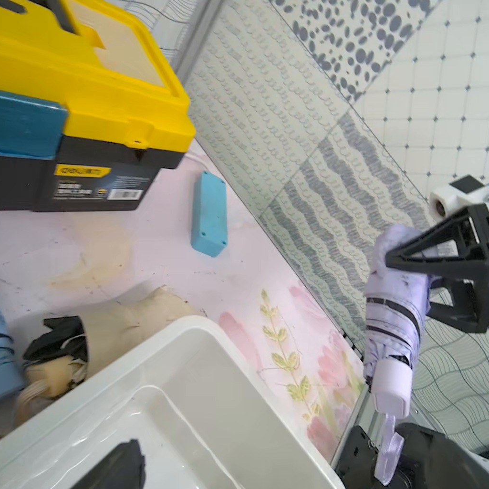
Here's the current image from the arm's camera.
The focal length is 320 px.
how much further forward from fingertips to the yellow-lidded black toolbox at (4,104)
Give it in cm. 21.6 cm
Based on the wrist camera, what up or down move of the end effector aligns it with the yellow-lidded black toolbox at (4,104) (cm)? 8.9 cm up
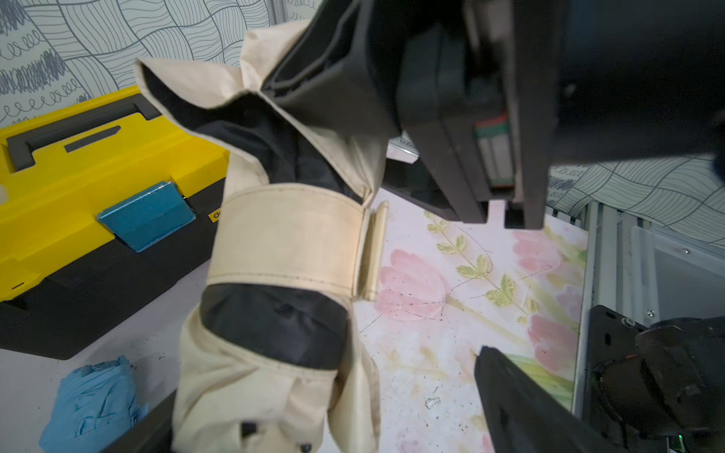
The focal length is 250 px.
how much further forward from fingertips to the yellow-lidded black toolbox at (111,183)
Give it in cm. 16.0 cm
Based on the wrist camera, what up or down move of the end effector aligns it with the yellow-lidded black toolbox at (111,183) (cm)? 1.2 cm up
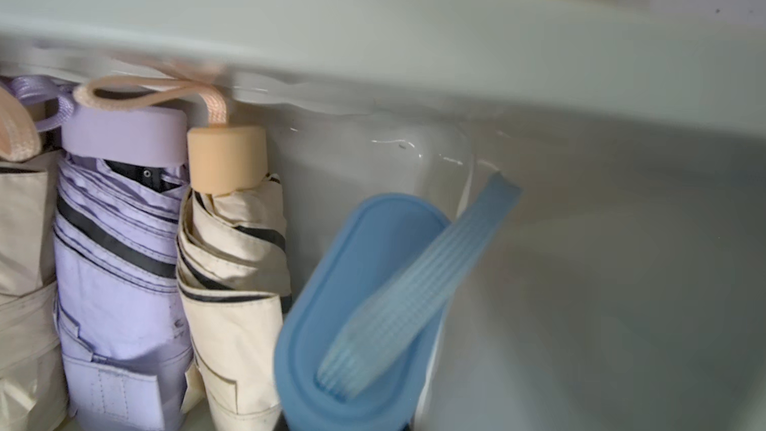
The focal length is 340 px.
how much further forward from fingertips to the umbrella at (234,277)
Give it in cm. 4.6 cm
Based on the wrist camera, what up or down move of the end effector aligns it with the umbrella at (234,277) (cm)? 0.5 cm up
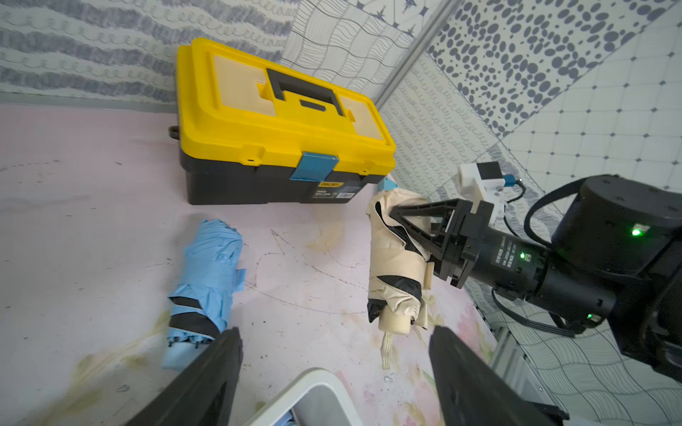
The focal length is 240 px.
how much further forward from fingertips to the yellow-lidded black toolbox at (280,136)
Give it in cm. 26.1 cm
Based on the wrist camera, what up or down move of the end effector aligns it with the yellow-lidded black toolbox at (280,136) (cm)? 2.3 cm up
